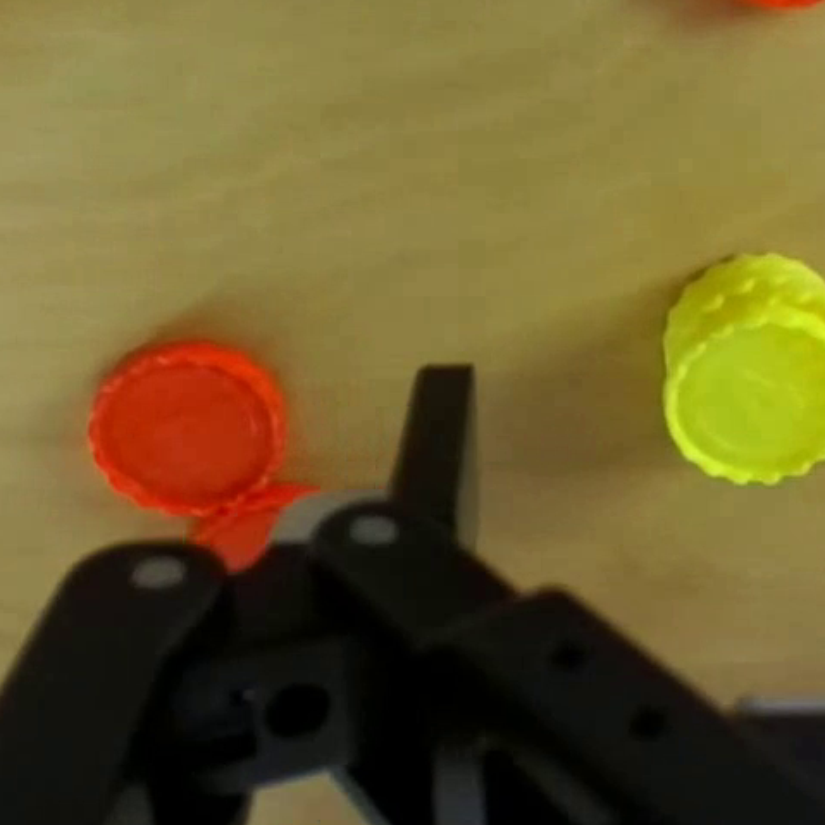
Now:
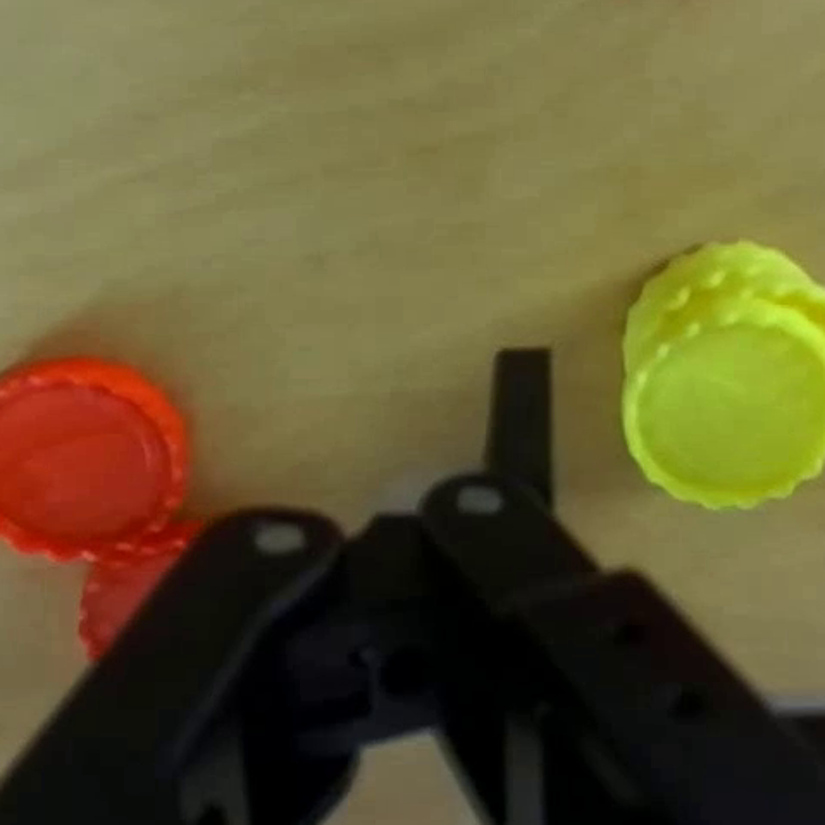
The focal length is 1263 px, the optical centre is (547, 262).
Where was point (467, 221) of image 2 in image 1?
[534, 231]
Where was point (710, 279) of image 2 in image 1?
[742, 286]
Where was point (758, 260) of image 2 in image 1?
[784, 271]
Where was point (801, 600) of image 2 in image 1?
[812, 567]
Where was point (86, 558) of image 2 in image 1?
[196, 514]
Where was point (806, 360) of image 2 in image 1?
[824, 358]
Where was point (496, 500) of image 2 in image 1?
on the gripper
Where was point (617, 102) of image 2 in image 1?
[667, 132]
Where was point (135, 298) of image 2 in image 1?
[248, 292]
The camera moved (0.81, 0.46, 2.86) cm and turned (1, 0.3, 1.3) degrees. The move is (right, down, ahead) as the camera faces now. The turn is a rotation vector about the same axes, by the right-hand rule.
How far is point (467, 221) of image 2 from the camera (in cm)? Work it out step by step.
Match in image 1: (534, 231)
Lens distortion: small
With the camera's turn undone = (534, 231) rotated by (-1, -0.3, -1.3) degrees = (527, 253)
Parallax in x = 527 − 467 = 60 px
Pixels from centre = 527 − 547 = -20 px
Depth = (focal length × move right − pixels from centre × move ahead) / parallax = (1263 × 0.81 − (-20) × 2.86) / 60 = (1023.03 − (-57.2)) / 60 = 1080.23 / 60 = 18.0 cm
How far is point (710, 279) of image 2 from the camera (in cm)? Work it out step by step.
Match in image 1: (742, 286)
Lens distortion: small
With the camera's turn undone = (742, 286) rotated by (-1, -0.3, -1.3) degrees = (736, 304)
Parallax in x = 736 − 710 = 26 px
Pixels from centre = 736 − 547 = 189 px
Depth = (focal length × move right − pixels from centre × move ahead) / parallax = (1263 × 0.81 − 189 × 2.86) / 26 = (1023.03 − 540.54) / 26 = 482.49 / 26 = 18.6 cm
